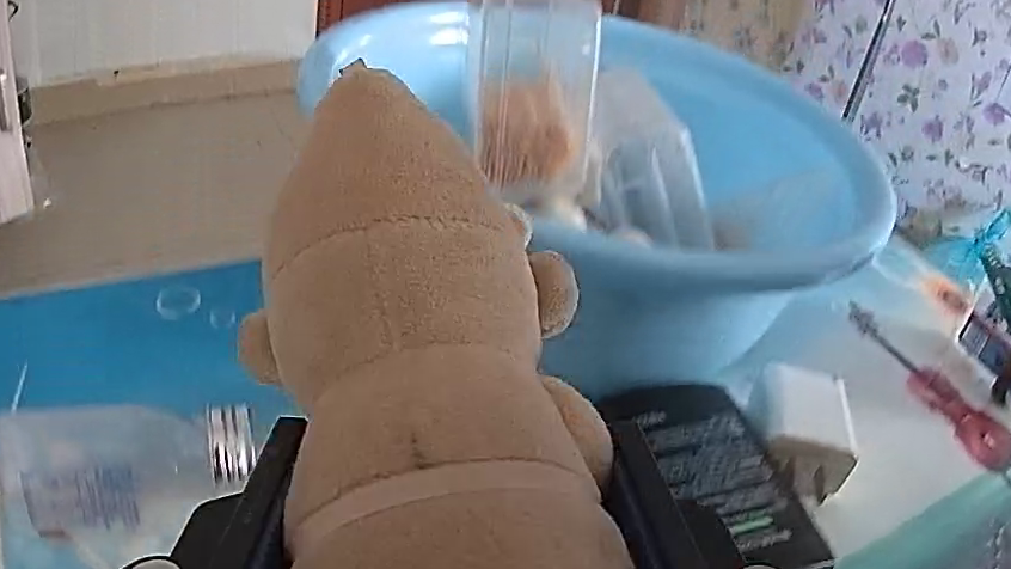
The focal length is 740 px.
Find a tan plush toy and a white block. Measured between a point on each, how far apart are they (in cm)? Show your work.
Tan plush toy: at (435, 404), depth ≈ 8.9 cm
White block: at (807, 417), depth ≈ 24.4 cm
Offset in the image plane ≈ 14.0 cm
Depth offset = 24.4 − 8.9 = 15.5 cm
Distance = √(offset in the image plane² + depth offset²) = √(14.0² + 15.5²) = 20.9 cm
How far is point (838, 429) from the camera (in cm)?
24.0
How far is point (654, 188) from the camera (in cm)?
24.1
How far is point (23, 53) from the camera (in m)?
1.36
